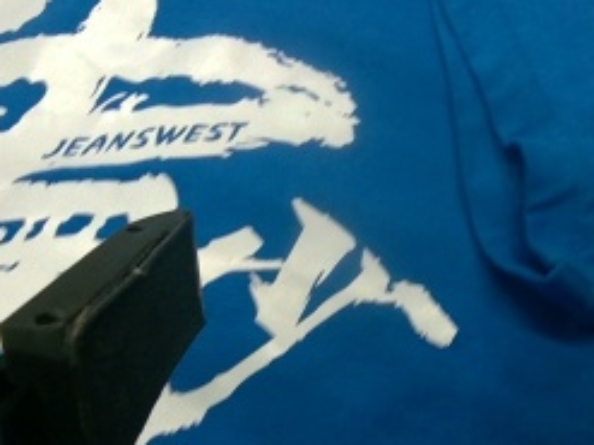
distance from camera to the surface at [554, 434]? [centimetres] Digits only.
10.6
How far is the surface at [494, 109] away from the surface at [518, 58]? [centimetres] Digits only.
2.1
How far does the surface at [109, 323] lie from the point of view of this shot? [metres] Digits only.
0.067
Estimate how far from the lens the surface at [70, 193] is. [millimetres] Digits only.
155
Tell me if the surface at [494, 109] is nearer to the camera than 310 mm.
yes
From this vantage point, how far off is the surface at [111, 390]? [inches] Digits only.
2.7
